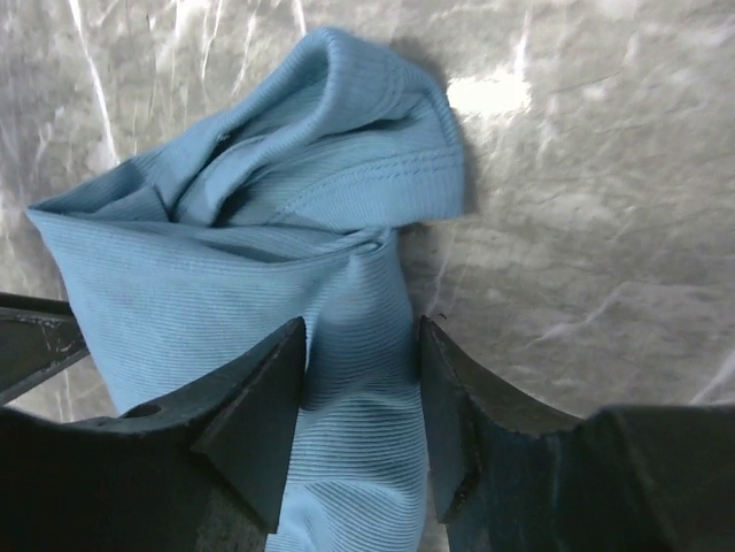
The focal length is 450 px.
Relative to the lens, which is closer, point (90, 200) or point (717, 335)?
point (717, 335)

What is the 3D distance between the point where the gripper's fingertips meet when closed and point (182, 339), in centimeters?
6.3

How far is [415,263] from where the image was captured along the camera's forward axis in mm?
146

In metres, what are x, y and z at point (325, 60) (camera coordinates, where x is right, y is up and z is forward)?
(-0.013, 0.055, 0.116)

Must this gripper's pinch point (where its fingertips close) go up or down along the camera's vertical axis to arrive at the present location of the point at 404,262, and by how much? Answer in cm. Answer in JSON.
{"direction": "up", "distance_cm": 2.2}

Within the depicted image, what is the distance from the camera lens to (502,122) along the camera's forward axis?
12.0 cm

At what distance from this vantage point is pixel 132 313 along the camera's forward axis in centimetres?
15.8

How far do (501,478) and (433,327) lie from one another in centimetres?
8.2

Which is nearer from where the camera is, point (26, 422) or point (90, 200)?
point (26, 422)

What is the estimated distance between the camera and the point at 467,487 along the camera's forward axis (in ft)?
0.210

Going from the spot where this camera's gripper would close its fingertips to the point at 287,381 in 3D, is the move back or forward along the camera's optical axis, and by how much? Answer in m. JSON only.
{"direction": "back", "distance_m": 0.032}

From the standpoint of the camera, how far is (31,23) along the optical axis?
0.196 meters

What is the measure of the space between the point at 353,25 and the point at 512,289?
0.090m

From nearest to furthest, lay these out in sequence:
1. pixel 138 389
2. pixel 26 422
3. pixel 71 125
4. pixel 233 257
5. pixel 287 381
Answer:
pixel 26 422, pixel 287 381, pixel 233 257, pixel 138 389, pixel 71 125

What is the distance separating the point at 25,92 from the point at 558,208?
9.68 inches

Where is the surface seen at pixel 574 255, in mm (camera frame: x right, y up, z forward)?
(54, 5, 122)

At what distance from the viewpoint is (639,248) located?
11.4cm

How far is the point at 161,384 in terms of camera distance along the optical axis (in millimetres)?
164

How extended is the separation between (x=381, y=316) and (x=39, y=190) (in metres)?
0.212

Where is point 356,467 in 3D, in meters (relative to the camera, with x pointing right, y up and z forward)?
(-0.006, -0.063, 0.145)

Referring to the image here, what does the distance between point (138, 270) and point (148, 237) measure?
1.2 cm

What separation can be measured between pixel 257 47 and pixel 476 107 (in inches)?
3.02

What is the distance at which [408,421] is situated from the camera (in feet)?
0.478

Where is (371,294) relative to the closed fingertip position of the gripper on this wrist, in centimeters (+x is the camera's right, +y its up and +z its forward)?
(0.4, 1.2, -1.4)

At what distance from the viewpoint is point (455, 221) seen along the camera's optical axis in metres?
0.135

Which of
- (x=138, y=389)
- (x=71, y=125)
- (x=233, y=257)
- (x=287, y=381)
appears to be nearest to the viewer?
(x=287, y=381)

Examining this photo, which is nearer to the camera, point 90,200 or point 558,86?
point 558,86
